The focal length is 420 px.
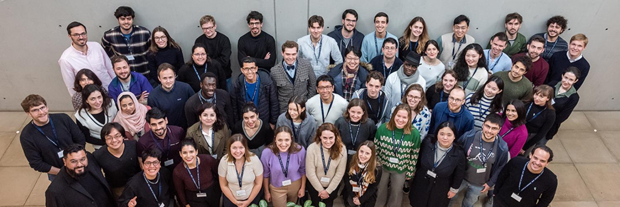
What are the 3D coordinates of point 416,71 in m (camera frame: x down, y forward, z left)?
(-0.34, 4.47, -1.13)

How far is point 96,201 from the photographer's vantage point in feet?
11.8

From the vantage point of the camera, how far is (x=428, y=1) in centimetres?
535

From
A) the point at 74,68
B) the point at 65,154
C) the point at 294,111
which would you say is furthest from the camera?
the point at 74,68

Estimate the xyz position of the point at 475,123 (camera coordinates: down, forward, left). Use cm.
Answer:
(21, 440, -173)

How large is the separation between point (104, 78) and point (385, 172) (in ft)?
11.2

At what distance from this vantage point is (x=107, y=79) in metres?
4.98

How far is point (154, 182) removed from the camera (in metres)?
3.66

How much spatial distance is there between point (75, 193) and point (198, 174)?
3.19 ft

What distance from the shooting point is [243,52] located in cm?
522

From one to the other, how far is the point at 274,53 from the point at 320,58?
604 millimetres

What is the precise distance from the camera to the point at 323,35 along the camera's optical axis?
5125 millimetres

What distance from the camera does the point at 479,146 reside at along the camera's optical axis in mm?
3852

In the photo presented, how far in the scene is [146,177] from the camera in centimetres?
362

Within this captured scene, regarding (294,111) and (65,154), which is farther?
(294,111)

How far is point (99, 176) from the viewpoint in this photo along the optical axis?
3.57 metres

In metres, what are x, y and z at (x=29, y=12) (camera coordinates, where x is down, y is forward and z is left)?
(-1.13, 5.20, 3.47)

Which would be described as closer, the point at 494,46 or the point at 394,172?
the point at 394,172

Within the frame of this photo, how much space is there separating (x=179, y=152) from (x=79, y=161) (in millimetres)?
788

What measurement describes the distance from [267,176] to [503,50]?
3.51 metres

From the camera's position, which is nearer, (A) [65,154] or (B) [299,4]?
(A) [65,154]

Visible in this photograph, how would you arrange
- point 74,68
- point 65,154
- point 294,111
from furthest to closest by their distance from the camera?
point 74,68, point 294,111, point 65,154

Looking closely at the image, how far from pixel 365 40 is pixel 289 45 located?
1154mm
